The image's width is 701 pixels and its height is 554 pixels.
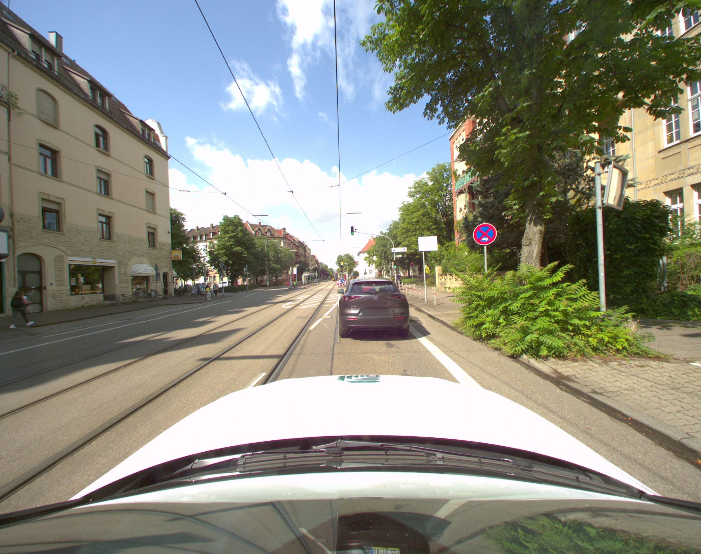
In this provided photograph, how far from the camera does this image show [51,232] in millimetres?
16733

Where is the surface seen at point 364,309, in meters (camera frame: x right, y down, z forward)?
(0.23, 0.80, 6.26)

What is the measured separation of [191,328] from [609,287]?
1285 centimetres

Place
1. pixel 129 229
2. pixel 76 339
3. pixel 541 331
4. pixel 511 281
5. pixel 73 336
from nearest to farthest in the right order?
pixel 541 331 < pixel 511 281 < pixel 76 339 < pixel 73 336 < pixel 129 229

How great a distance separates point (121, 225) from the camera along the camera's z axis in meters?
22.1

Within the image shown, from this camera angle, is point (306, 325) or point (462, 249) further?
point (462, 249)

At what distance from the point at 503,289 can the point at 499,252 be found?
34.0 feet

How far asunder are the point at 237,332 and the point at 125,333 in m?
4.54

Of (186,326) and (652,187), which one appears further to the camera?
(652,187)

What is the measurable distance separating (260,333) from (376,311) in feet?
11.6

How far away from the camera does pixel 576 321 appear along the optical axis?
14.9ft

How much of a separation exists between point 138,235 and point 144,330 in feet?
65.1

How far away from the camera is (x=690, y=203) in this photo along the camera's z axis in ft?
33.6

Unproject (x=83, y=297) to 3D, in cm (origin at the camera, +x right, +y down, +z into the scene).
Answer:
(-1921, 155, 1855)

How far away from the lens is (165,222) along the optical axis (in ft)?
91.6

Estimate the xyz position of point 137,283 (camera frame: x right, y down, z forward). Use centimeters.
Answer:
(-2334, 86, 2806)

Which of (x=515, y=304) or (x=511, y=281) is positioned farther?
(x=511, y=281)

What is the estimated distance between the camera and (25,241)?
15288 mm

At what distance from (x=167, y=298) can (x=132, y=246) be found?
610cm

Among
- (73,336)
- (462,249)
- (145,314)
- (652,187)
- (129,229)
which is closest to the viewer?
(73,336)

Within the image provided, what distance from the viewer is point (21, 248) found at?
49.4 feet

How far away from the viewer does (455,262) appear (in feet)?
58.3

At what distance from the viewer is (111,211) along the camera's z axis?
69.7 ft
